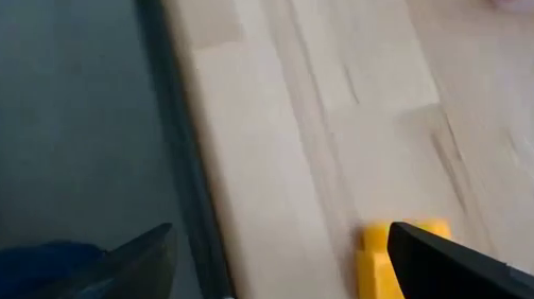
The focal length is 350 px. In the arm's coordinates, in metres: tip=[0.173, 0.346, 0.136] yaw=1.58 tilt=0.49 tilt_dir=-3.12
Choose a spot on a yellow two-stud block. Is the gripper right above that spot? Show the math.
Yellow two-stud block: at (379, 291)
Spot straight below the gripper: (272, 231)
Gap right in the image ≈ 0.069 m
Gap up in the image ≈ -0.039 m
Image right, in the arm's axes = (cos(yaw), sin(yaw)) = (cos(1.58), sin(1.58)) = (-0.009, 1.000)
Image up, in the arm's axes = (-sin(yaw), cos(yaw)) = (-1.000, -0.009)
Move = gap right × image right + gap up × image up = 0.069 × (-0.009, 1.000) + (-0.039) × (-1.000, -0.009) = (0.038, 0.069) m
Goal = tip + move = (0.173, 0.346) + (0.038, 0.069) = (0.211, 0.415) m
Length of the move = √(0.038² + 0.069²) = 0.079 m
Lined up (within 0.02 m)? 0.079 ≥ 0.02, so no
